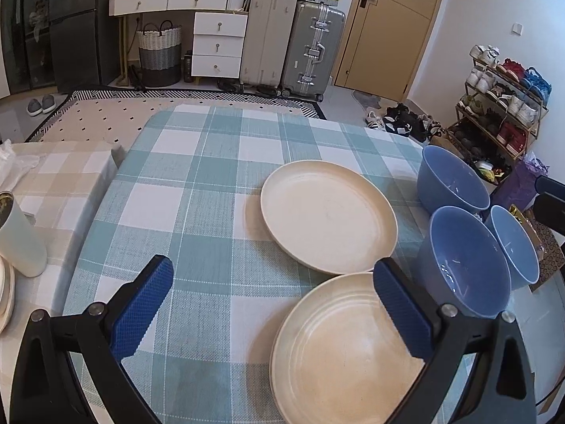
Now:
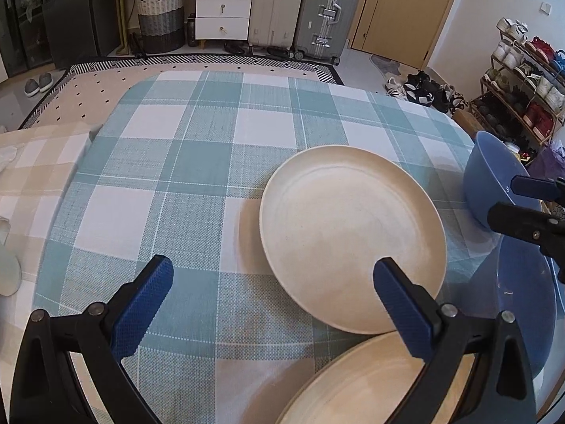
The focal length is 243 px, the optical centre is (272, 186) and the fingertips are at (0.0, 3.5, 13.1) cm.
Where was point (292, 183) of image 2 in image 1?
[282, 184]
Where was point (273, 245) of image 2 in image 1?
[270, 221]
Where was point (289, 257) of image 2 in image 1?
[281, 231]
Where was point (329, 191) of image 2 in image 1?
[308, 190]
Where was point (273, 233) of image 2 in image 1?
[271, 215]
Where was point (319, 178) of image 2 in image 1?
[301, 182]
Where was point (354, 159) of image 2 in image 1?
[327, 170]
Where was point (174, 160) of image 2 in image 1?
[196, 169]
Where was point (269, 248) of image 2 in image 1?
[268, 222]
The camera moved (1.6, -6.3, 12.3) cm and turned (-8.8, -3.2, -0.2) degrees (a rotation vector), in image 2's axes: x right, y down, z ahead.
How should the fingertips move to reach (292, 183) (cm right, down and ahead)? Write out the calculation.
Match in image 1: (282, 184)
Lens distortion: small
Without the rotation = (282, 184) rotated by (8.8, 3.2, 0.2) degrees = (296, 146)
Parallax in y = 146 - 183 = -37 px
Pixels from centre = 146 - 186 = -40 px
Depth = (focal length * move down - pixels from centre * move ahead) / parallax = (243 * (-6.3) - (-40) * 12.3) / (-37) = (-1530.9 - (-492)) / (-37) = -1038.9 / (-37) = 28.1 cm
Right of the camera = (x - centre x) * depth / focal length = (292 - 272) * 28.1 / 243 = 2.3 cm
Down from the camera = (y - centre y) * depth / focal length = (183 - 186) * 28.1 / 243 = -0.3 cm
Offset = (right, down, depth) - fingertips = (2.3, -0.3, 28.1) - (0.0, 3.5, 13.1) = (2.3, -3.8, 15.0) cm
Between the fingers? no
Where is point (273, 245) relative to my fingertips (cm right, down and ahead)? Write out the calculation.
Match in image 1: (270, 221)
Lens distortion: small
Without the rotation = (270, 221) rotated by (8.8, 3.2, 0.2) degrees = (284, 183)
Parallax in y = 183 - 245 = -62 px
Pixels from centre = 183 - 186 = -3 px
Depth = (focal length * move down - pixels from centre * move ahead) / parallax = (243 * (-6.3) - (-3) * 12.3) / (-62) = (-1530.9 - (-36.9)) / (-62) = -1494 / (-62) = 24.1 cm
Right of the camera = (x - centre x) * depth / focal length = (273 - 272) * 24.1 / 243 = 0.1 cm
Down from the camera = (y - centre y) * depth / focal length = (245 - 186) * 24.1 / 243 = 5.9 cm
Offset = (right, down, depth) - fingertips = (0.1, 5.9, 24.1) - (0.0, 3.5, 13.1) = (0.1, 2.4, 11.0) cm
Between the fingers? no
